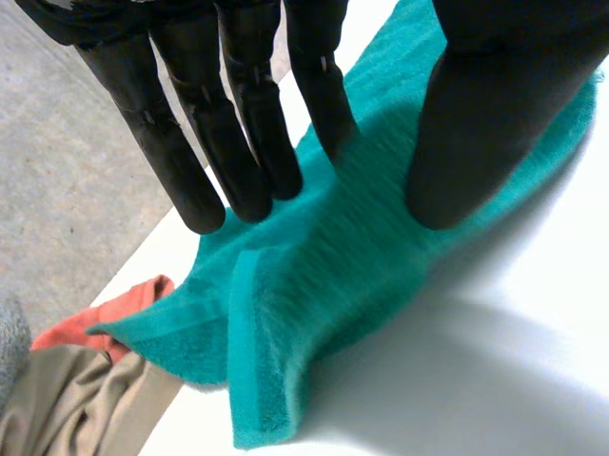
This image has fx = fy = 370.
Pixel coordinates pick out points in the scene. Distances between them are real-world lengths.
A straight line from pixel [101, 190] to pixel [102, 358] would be 17.2 inches long.
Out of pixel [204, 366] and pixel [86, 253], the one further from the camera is pixel [86, 253].
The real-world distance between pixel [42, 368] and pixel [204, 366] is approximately 4.1 inches.
